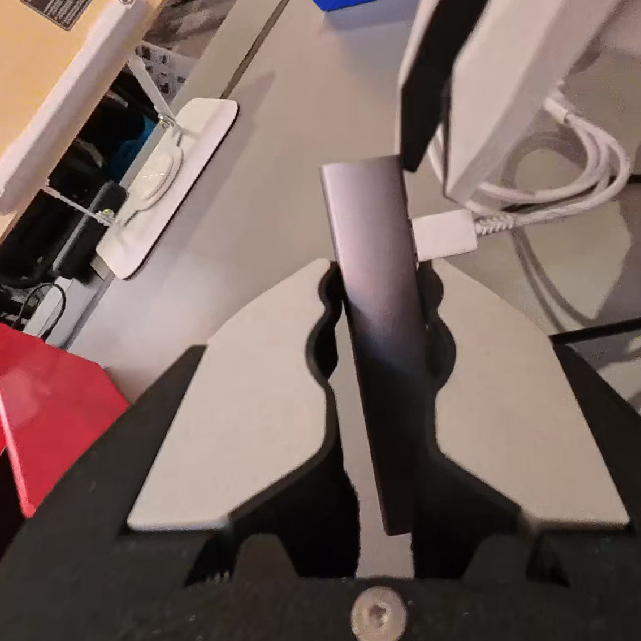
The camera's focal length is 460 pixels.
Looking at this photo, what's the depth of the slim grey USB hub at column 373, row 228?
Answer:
I'd estimate 12 cm.
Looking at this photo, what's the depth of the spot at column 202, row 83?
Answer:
I'd estimate 61 cm.
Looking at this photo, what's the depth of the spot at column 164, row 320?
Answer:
I'd estimate 42 cm.
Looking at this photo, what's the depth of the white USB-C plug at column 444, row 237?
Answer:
I'd estimate 12 cm.
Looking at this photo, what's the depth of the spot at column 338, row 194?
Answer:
I'd estimate 12 cm.
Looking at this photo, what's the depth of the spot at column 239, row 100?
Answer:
I'd estimate 50 cm.
